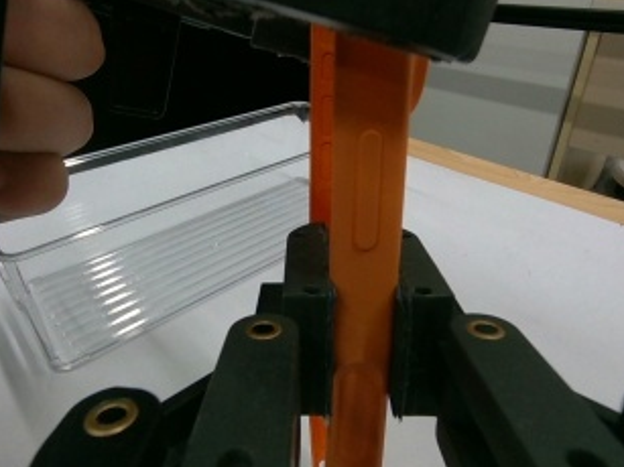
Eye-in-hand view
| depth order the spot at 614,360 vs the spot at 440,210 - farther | The spot at 440,210. |
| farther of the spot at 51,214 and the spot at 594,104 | The spot at 594,104. |
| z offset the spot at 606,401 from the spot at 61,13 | 10.1 centimeters. |
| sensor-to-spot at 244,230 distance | 34.5 centimeters. |
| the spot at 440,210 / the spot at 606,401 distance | 19.3 centimeters. |
